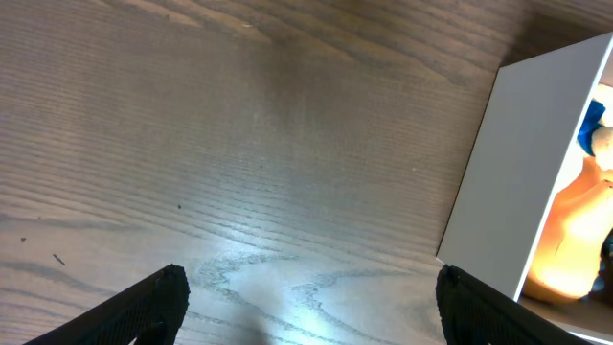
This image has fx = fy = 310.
Suppose you drive the end effector forward by 50 mm. Would you still come up short of the orange-yellow soft toy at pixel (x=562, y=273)? True or false?
true

how much to nudge the hand left or right for the orange-yellow soft toy
Give it in mm.
199 to the right

